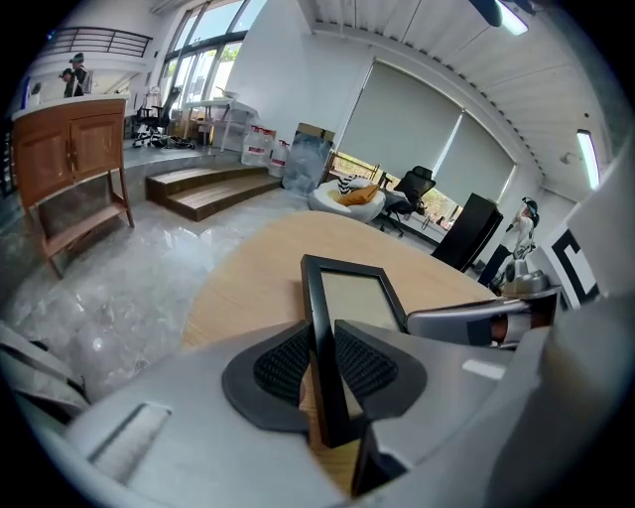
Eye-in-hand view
Operator: How far from the camera would you say the surface at x=358, y=226 is? Use centimeters. Roughly is fine. Spell it out.
Robot: Thirty-seven centimetres.
Operator: How far from the camera would you say the surface at x=277, y=311 is? Use centimeters. Roughly is fine. Spell it out.
Robot: Fourteen centimetres.
Operator: How far from the camera would you say the surface at x=241, y=179 is? Use centimeters. Roughly is fine. Spell it out.
Robot: One hundred forty-six centimetres.
